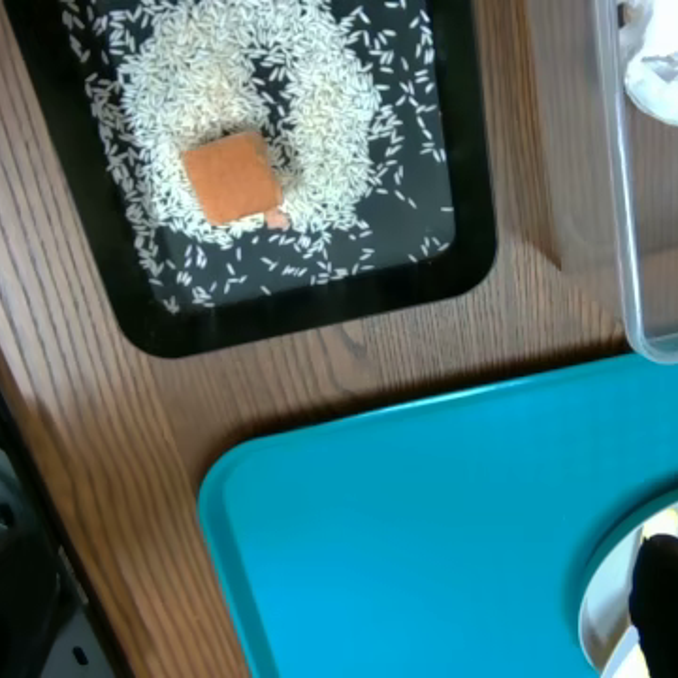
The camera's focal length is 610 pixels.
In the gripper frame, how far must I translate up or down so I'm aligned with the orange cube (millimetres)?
Shift 20 mm up to line up.
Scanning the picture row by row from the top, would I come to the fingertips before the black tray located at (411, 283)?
No.
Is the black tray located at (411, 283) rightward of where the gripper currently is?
Yes.
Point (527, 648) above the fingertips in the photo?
No.
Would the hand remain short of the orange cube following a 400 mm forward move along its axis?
No.
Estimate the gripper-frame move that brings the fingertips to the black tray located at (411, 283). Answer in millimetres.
You'd move 36 mm right, 46 mm down and 240 mm forward.
